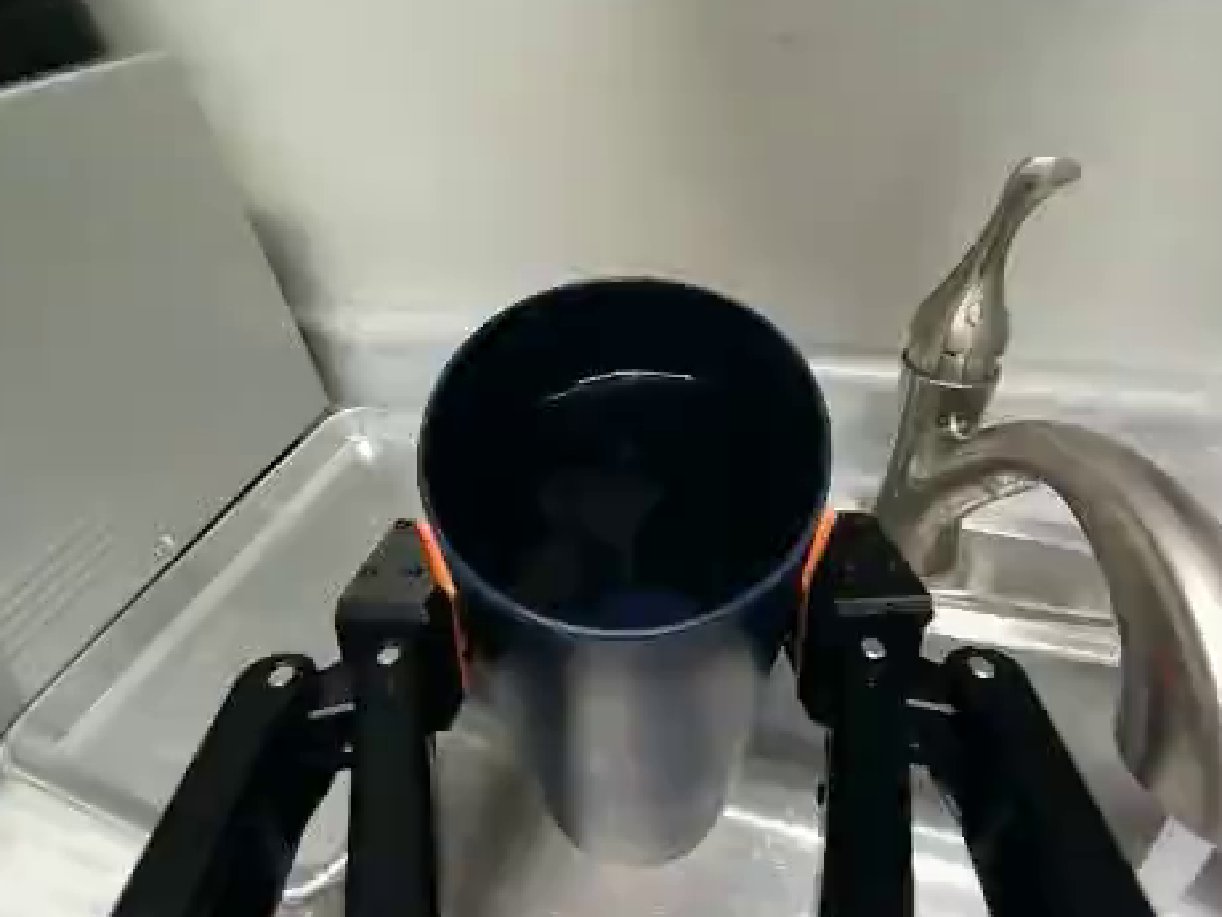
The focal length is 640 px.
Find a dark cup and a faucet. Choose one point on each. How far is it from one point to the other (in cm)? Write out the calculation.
Dark cup: pixel (644, 737), depth ~ 11.2 cm
Faucet: pixel (1156, 612), depth ~ 17.4 cm
Gap in the image plane ~ 14.4 cm
Depth gap = 17.4 - 11.2 = 6.2 cm
Straight-line distance = sqrt(gap in the image plane**2 + depth gap**2) = sqrt(14.4**2 + 6.2**2) = 15.7 cm
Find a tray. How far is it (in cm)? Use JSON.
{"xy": [229, 628], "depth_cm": 42.6}
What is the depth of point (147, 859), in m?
0.09
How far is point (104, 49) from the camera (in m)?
0.39
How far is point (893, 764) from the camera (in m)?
0.10
